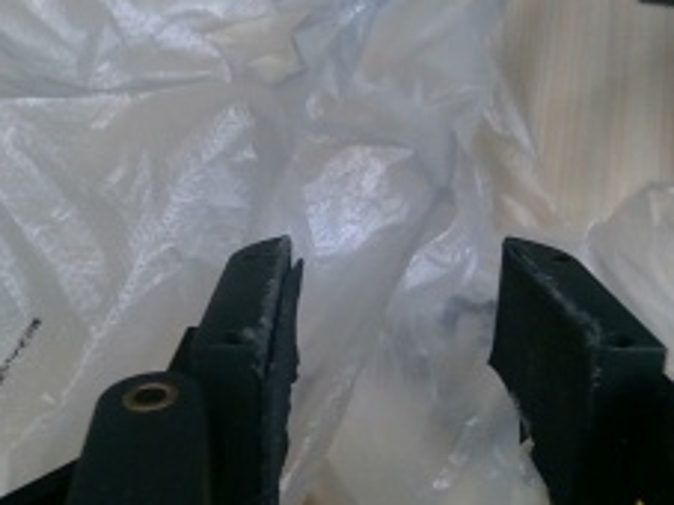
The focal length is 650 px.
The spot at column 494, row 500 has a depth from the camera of 9.4 inches.
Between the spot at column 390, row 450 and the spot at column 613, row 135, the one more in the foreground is the spot at column 390, row 450.
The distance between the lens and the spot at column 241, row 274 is 3.6 inches.
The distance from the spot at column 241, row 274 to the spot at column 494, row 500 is 7.4 inches.
